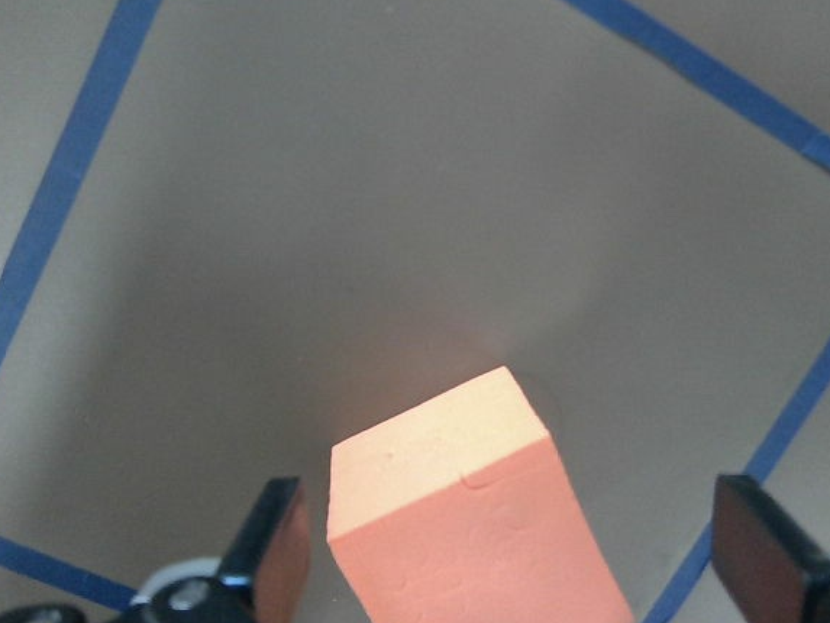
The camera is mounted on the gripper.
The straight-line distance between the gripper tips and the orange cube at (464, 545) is 1.6 cm.
